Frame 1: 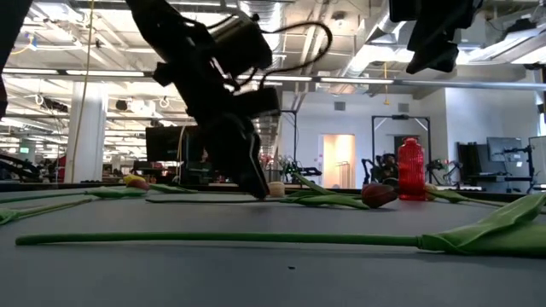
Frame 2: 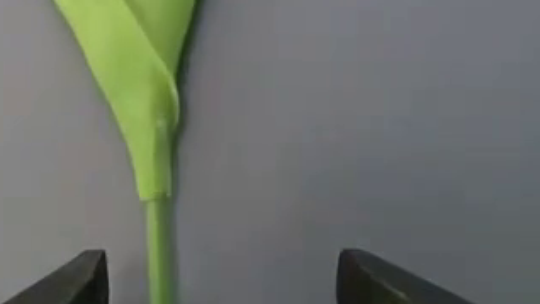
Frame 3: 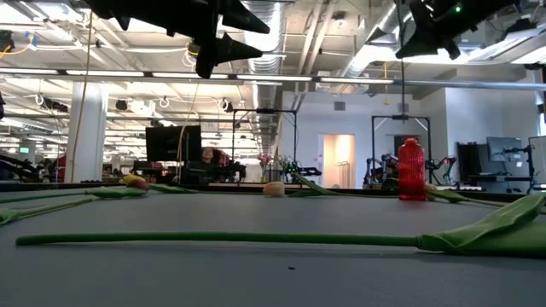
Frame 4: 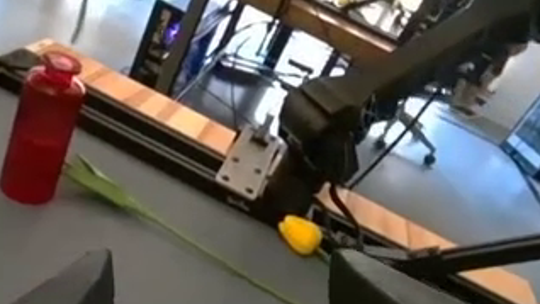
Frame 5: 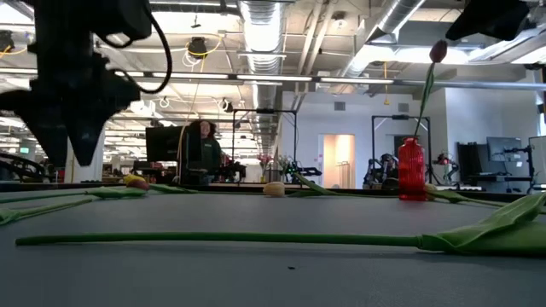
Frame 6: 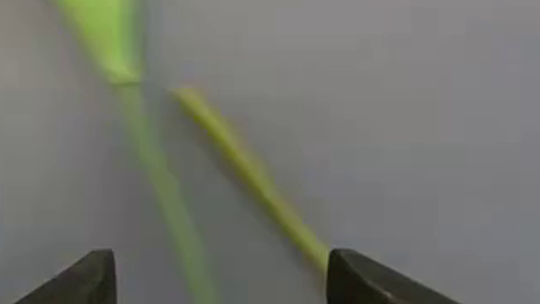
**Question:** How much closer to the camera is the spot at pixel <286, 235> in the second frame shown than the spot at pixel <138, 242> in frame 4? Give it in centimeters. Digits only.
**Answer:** 36.5

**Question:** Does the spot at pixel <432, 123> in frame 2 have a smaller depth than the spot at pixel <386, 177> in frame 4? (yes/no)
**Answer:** yes

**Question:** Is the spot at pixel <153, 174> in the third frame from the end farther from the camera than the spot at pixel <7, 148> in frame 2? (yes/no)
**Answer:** yes

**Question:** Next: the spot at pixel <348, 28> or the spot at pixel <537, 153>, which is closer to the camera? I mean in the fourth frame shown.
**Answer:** spot at pixel <348, 28>

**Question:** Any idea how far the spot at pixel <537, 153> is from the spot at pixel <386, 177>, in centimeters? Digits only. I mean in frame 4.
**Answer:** 201.0

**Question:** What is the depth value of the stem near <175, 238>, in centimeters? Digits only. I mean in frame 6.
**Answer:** 15.3

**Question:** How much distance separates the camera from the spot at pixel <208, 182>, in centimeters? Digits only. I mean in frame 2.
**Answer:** 12.6

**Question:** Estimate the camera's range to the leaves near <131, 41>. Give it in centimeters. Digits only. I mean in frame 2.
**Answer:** 12.7

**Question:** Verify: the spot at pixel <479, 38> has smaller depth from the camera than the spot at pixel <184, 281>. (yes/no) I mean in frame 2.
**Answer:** no

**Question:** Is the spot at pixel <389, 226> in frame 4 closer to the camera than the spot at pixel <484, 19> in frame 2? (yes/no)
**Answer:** no

